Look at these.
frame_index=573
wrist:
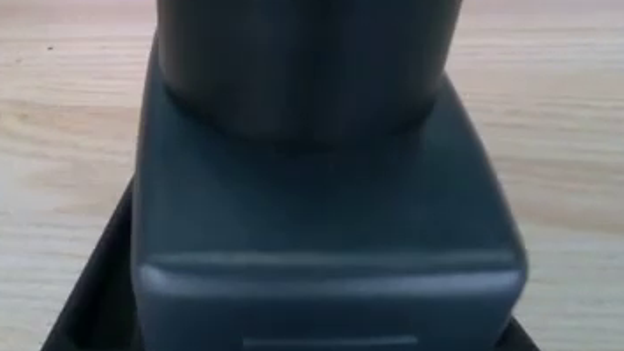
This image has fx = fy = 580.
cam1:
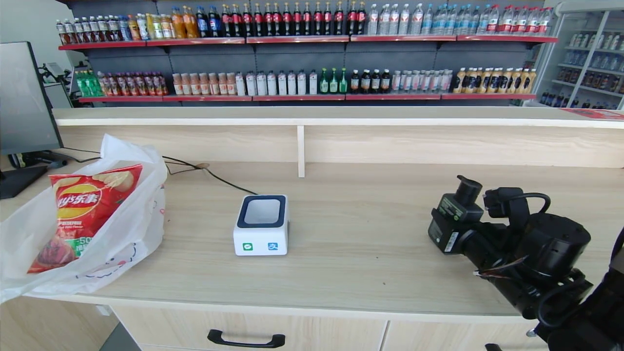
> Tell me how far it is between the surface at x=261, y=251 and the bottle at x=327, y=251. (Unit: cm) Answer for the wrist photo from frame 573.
0.7 cm
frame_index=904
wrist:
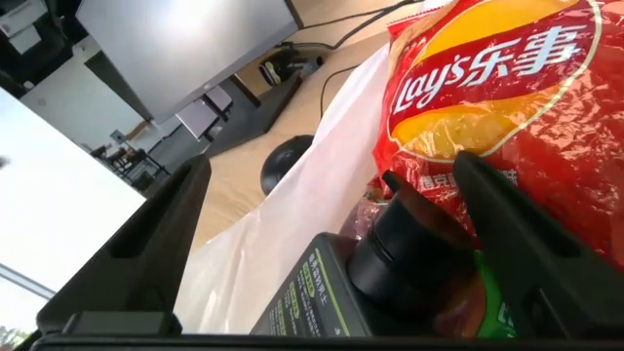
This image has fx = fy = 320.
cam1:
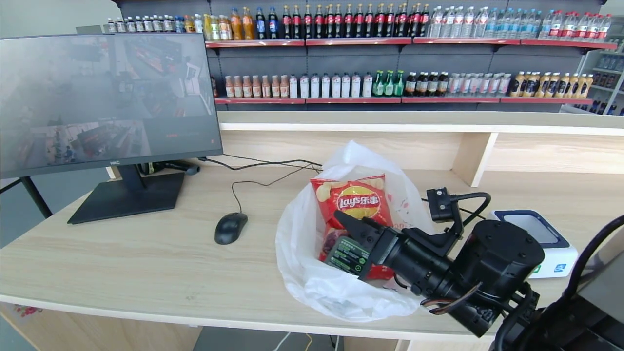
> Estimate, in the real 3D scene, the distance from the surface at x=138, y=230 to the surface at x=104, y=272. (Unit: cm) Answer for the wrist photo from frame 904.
1.6 cm
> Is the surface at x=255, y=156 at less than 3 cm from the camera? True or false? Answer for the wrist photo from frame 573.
false
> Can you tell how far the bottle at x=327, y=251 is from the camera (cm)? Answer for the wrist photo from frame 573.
5.8 cm
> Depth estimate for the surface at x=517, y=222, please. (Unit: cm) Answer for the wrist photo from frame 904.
8.3 cm
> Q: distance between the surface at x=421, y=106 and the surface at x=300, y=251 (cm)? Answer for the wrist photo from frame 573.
2.5 cm
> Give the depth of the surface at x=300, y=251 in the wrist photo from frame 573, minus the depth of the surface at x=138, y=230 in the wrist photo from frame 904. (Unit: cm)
-2.8 cm
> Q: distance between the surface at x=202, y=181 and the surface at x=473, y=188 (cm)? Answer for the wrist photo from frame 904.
9.3 cm
